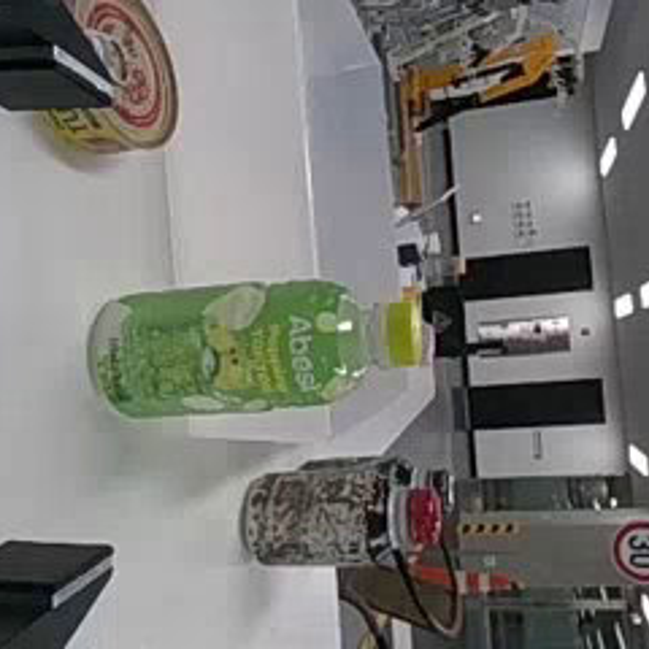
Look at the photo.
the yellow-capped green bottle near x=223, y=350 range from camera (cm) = 26.8
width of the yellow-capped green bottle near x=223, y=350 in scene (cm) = 5.9
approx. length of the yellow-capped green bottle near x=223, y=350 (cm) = 15.8
